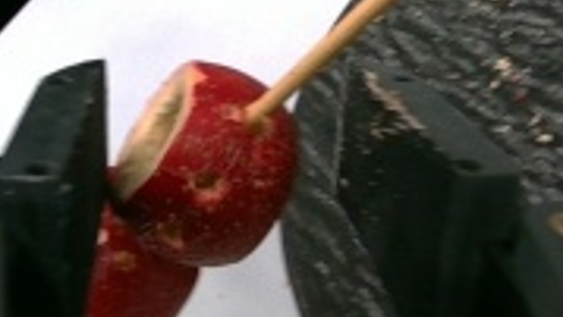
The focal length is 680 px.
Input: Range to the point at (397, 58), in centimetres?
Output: about 22.0 centimetres
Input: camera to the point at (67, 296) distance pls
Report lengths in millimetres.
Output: about 79 millimetres
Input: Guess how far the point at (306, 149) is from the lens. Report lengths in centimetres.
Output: about 21.3 centimetres
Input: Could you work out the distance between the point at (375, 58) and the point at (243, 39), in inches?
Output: about 3.7 inches
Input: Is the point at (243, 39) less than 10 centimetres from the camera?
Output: no
